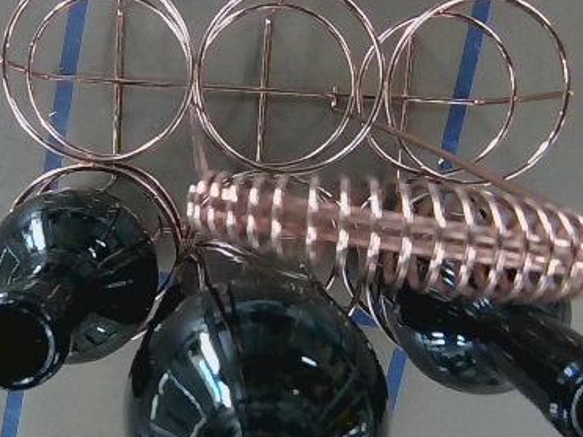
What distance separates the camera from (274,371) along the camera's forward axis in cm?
18.0

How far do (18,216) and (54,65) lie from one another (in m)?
0.171

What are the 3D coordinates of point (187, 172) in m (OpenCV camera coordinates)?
(-0.064, -0.029, 0.445)

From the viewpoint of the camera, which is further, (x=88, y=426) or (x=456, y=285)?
(x=88, y=426)

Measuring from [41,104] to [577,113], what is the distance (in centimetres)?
33.0

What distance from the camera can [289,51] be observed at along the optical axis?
442mm

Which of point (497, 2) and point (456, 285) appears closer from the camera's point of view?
point (456, 285)

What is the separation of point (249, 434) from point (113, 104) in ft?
1.029

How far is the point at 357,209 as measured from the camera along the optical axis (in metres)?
0.131

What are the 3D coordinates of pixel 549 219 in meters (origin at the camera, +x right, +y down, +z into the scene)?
(0.047, 0.000, 0.138)

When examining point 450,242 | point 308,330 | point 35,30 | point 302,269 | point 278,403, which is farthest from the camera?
point 35,30

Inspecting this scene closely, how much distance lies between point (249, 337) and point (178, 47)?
286 millimetres

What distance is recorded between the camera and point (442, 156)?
453mm

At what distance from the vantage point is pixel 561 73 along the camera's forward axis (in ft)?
1.534

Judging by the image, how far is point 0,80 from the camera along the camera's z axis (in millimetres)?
423

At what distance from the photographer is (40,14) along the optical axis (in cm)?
42.1

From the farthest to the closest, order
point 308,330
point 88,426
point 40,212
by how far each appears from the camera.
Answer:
point 88,426
point 40,212
point 308,330

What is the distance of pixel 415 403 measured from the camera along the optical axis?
1.586ft

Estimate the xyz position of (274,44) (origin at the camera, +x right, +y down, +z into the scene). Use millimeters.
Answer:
(-11, -104, 440)

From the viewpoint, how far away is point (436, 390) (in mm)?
484

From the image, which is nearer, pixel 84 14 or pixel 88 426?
pixel 84 14

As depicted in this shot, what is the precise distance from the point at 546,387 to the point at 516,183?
0.257 m
